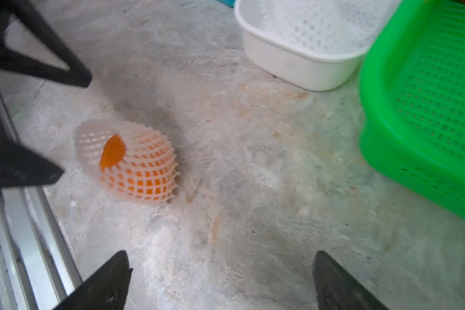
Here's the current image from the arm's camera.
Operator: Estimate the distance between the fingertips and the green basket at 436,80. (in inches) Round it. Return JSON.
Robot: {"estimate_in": 12}
